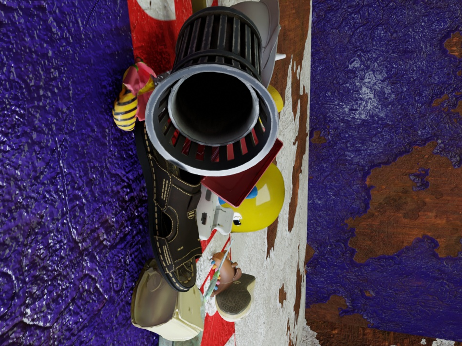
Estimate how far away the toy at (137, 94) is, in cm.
59.3
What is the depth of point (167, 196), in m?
0.601
